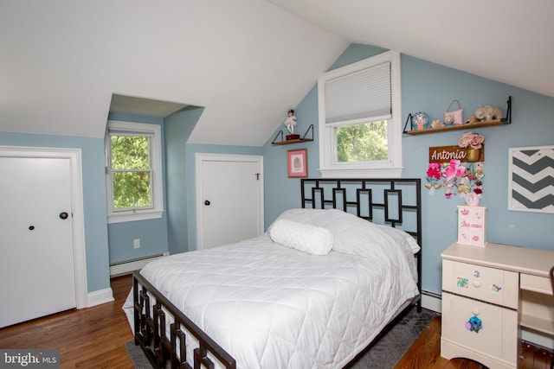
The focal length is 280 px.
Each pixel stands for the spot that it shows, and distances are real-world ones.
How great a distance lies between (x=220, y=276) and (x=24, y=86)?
2.08 m

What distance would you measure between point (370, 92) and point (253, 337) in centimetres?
247

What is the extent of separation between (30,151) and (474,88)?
3.83 meters

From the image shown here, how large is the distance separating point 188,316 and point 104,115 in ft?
7.04

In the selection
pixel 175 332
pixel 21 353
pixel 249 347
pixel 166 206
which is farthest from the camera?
pixel 166 206

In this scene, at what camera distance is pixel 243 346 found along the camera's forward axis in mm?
1189

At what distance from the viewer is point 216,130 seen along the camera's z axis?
3455 millimetres

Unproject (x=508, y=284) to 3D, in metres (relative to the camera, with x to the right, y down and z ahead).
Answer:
(1.39, 0.60, 1.69)

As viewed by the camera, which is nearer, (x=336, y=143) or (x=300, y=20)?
(x=300, y=20)

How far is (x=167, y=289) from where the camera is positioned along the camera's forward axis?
1.77m

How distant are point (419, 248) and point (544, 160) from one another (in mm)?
1075

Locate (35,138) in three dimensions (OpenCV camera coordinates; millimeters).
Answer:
(-2222, -423, 2596)

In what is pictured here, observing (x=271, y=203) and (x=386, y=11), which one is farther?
(x=271, y=203)

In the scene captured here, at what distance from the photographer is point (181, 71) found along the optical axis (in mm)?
2547

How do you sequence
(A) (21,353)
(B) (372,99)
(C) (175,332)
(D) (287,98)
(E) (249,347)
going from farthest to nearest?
(D) (287,98)
(B) (372,99)
(A) (21,353)
(C) (175,332)
(E) (249,347)

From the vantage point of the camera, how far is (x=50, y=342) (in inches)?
89.0

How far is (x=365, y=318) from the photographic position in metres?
1.78

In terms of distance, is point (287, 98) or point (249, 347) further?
point (287, 98)

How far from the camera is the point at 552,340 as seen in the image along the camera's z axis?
194 cm

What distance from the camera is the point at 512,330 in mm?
1691

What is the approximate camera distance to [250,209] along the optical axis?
13.2 ft

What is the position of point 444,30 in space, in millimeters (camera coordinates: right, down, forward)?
(869, -799, 1461)

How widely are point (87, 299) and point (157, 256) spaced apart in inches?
48.3
